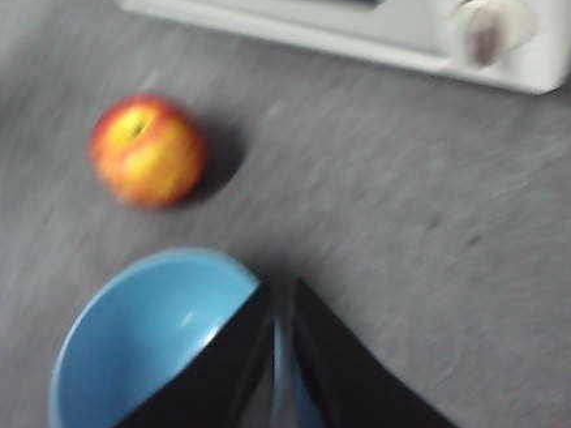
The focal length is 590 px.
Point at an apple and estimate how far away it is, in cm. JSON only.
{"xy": [146, 145], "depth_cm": 36.4}
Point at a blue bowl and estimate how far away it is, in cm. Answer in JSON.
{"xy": [161, 309], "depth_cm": 33.8}
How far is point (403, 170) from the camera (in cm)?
36.7
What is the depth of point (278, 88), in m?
0.44
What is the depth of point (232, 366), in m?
0.09
